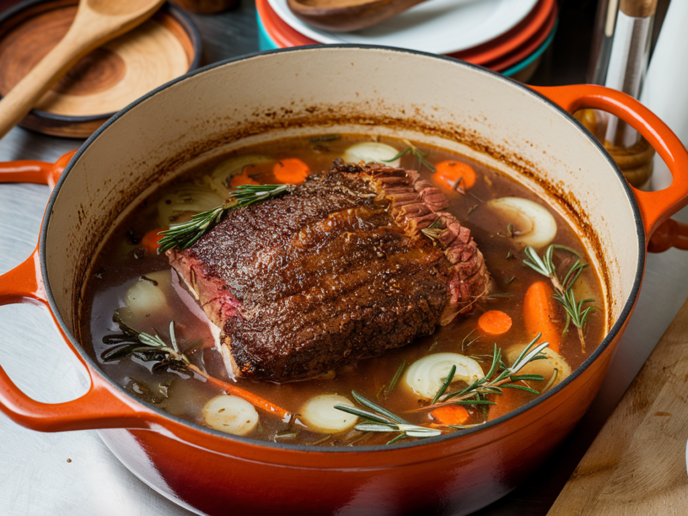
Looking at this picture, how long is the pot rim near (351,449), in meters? 0.258 m.
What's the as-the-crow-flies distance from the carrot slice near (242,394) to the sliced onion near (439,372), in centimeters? 9.8 cm.
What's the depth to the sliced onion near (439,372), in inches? 19.9 in.
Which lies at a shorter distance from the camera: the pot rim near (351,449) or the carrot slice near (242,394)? The pot rim.
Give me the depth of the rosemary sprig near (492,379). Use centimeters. 50.3 cm.
